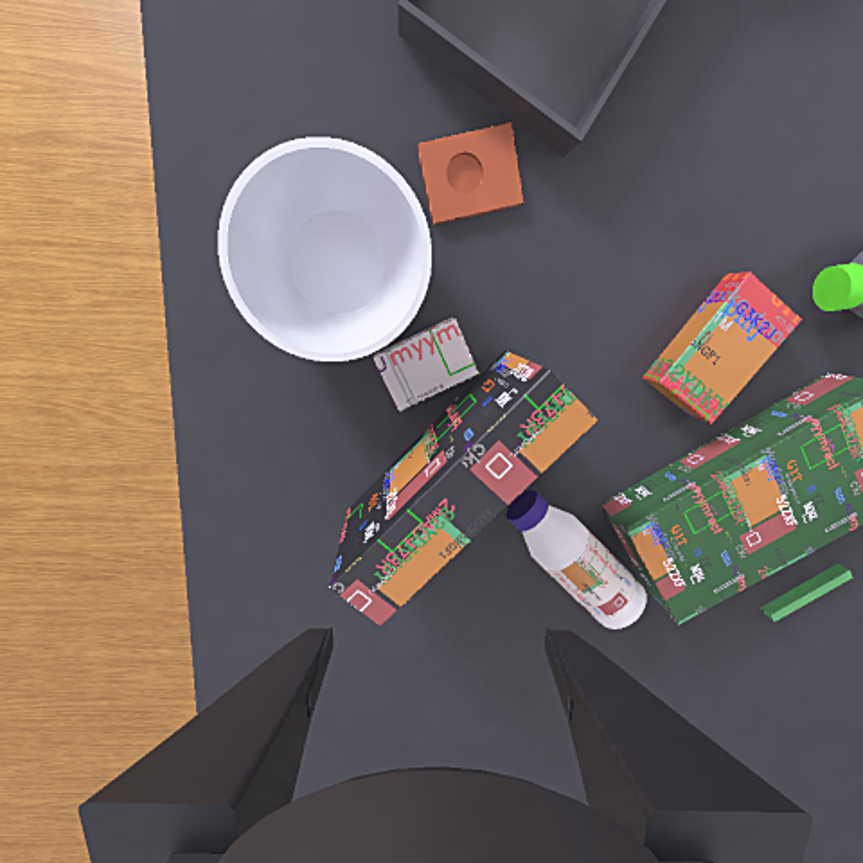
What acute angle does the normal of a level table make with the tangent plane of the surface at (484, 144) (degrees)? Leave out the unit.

90

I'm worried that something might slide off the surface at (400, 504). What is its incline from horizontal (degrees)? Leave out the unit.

89

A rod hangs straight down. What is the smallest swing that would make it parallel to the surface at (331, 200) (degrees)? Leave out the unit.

44

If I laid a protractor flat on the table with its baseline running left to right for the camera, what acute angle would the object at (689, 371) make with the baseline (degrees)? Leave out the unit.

54

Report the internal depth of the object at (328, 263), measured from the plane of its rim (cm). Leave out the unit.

5.1

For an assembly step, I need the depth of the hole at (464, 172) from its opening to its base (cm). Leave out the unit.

0.5

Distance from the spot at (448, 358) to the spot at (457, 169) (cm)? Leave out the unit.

12.5

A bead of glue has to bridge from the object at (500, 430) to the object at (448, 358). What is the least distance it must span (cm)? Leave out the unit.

0.6

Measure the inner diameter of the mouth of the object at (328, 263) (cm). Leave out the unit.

11.2

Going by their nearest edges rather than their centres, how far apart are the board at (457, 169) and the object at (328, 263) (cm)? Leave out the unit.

2.3

